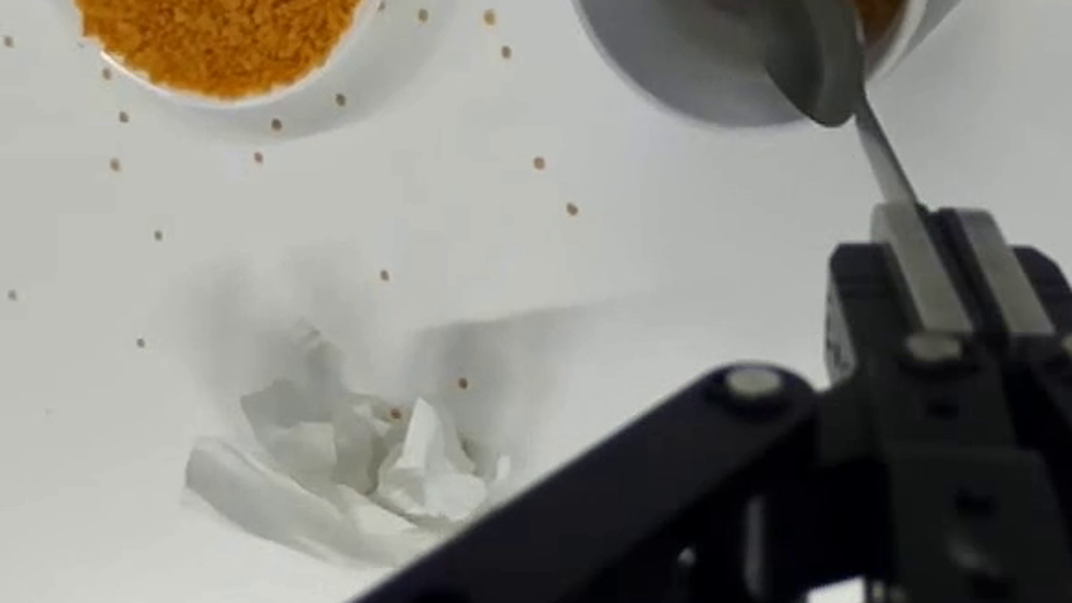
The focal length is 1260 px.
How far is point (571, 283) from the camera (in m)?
0.442
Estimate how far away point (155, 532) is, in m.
0.566
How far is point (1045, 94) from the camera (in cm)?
36.1
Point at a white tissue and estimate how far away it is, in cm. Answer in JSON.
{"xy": [358, 484], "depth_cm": 48.3}
